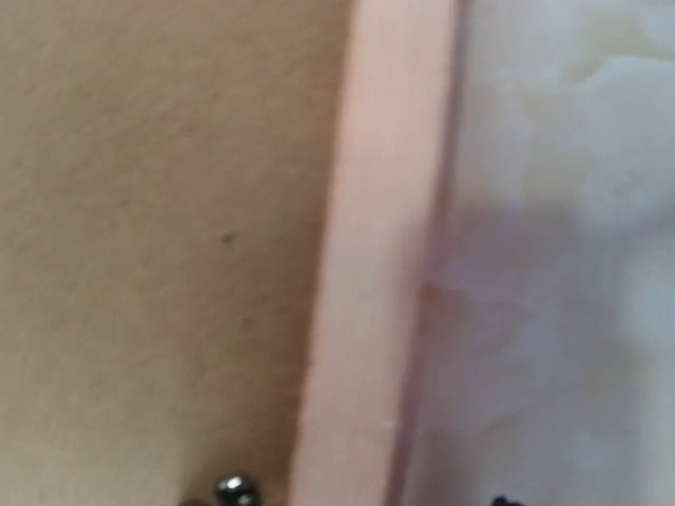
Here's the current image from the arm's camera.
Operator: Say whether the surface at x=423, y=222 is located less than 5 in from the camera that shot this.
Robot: yes
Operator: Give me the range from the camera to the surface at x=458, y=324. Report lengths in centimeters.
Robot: 10.1 cm from the camera.
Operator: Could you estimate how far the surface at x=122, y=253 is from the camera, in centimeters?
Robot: It's about 10.2 cm away.
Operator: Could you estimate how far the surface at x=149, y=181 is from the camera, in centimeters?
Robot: It's about 10.1 cm away.
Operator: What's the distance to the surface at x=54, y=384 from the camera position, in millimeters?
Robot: The depth is 104 mm.
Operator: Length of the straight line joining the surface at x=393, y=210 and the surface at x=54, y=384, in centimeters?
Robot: ~7.9 cm
